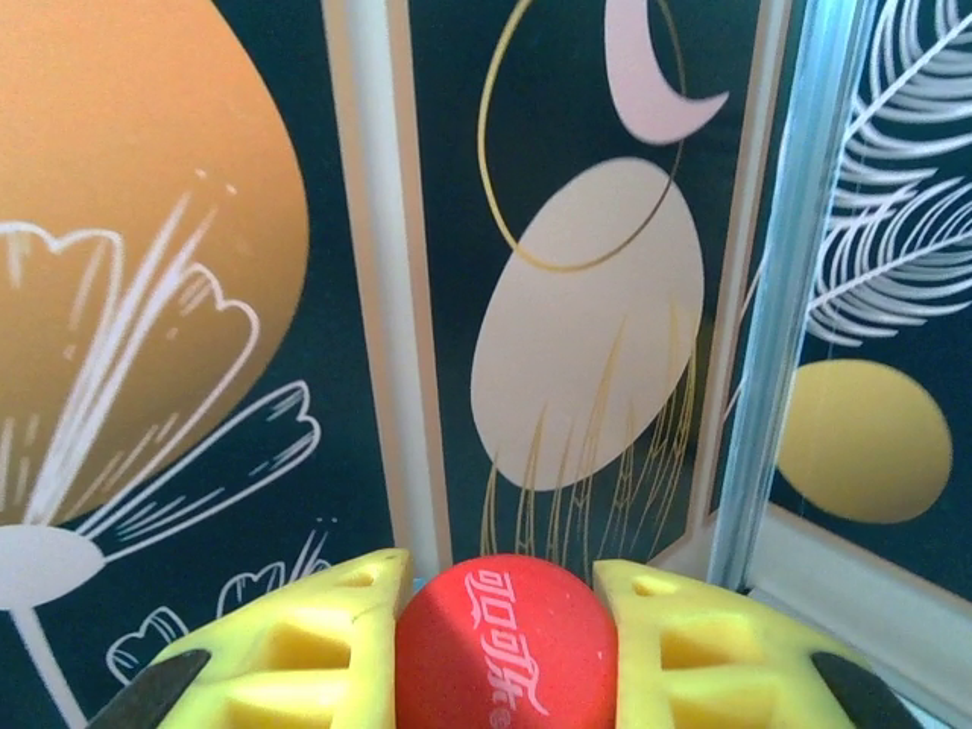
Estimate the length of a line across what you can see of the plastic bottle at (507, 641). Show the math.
Actual size ≈ 2.6 cm
Opposite edges: (397, 641), (615, 641)
Apparent size = 615 - 397 = 218 px
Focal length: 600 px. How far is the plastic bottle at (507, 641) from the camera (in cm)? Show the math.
Depth = focal length × actual size / apparent size = 600 × 2.6 / 218 = 7.2 cm
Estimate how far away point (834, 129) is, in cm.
50.9
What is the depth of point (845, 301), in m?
0.559
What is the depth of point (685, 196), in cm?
45.9
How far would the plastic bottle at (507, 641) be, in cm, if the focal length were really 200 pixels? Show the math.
Depth = focal length × actual size / apparent size = 200 × 2.6 / 218 = 2.4 cm
